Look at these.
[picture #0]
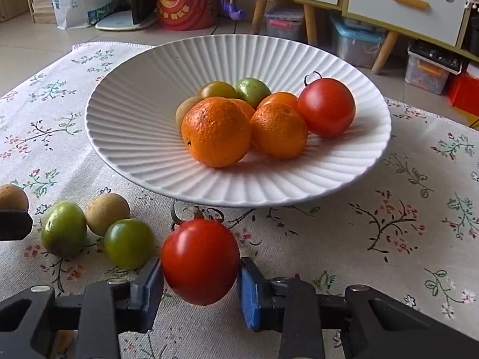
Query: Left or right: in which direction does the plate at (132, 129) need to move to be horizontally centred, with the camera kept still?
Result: right
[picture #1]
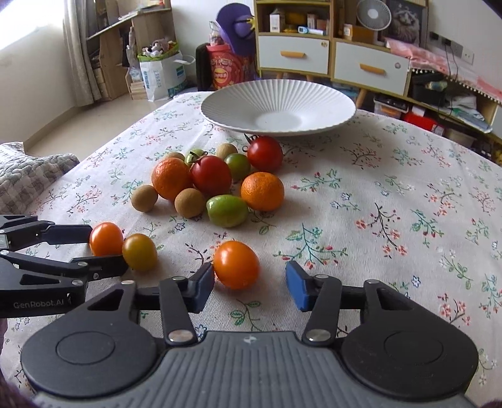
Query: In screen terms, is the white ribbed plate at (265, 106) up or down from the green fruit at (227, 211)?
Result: up
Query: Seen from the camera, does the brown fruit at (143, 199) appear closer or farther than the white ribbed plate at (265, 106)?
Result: closer
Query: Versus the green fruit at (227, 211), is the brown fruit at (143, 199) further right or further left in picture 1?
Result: left
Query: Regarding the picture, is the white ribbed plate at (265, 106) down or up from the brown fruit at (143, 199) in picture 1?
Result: up
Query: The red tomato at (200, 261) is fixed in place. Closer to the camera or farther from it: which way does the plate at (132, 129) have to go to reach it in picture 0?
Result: closer
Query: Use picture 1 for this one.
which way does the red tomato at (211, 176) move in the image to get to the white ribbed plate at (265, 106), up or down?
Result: up
